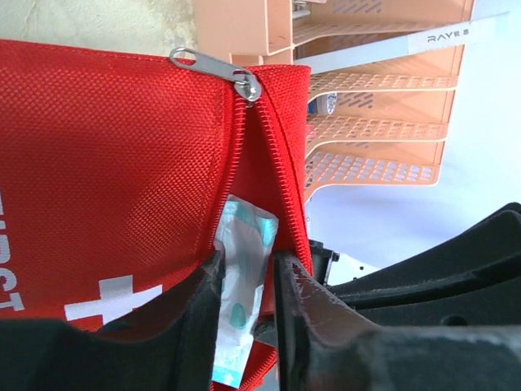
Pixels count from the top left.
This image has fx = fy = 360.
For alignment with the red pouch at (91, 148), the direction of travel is left.
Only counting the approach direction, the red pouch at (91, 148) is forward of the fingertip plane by 8 mm.
